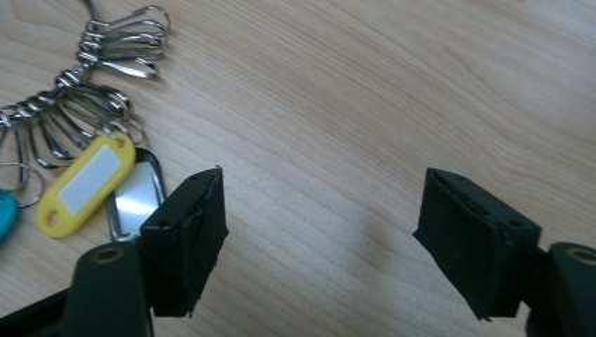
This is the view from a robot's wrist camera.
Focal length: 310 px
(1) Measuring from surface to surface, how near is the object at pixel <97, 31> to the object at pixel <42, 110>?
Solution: 3.6 cm
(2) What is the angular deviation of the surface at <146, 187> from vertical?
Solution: 86 deg
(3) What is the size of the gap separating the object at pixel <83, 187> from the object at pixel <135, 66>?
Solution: 3.1 cm
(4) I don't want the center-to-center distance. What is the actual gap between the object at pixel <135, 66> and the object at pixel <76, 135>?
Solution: 2.2 cm
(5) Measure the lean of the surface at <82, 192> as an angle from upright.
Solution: 86 deg
